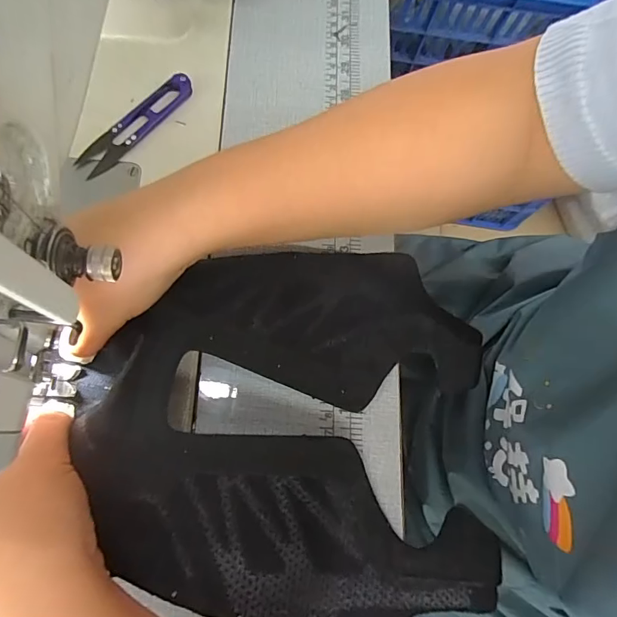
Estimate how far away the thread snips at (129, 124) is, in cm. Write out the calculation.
Edges: (79, 168), (185, 74)
Physical size ≈ 10.2 cm
Size in the image = √((185 - 79)² + (168 - 74)²) = 142 px
Focal length ≈ 430 px
Distance from the camera = focal length × physical size / size in the image = 430 × 10.2 / 142 = 30.9 cm
